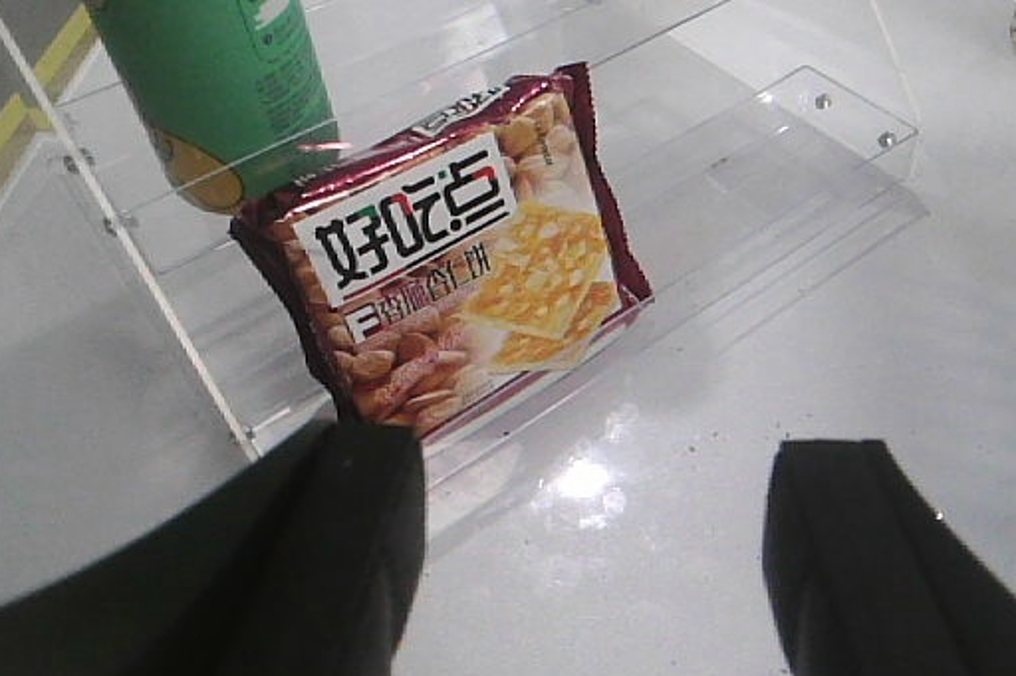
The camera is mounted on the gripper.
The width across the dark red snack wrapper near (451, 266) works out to thirteen centimetres.
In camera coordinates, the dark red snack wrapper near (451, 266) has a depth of thirty-six centimetres.
